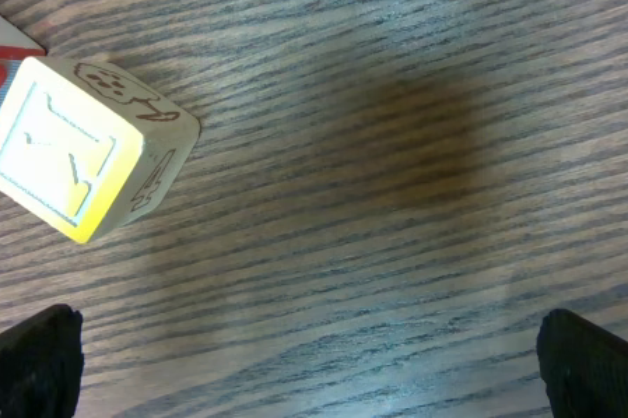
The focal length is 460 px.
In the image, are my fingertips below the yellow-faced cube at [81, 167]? Yes.
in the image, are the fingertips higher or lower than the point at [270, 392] Higher.
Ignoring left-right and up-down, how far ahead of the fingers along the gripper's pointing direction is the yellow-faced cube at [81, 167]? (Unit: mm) Approximately 13mm.
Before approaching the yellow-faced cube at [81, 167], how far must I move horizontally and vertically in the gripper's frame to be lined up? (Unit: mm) 50mm left, 32mm up.
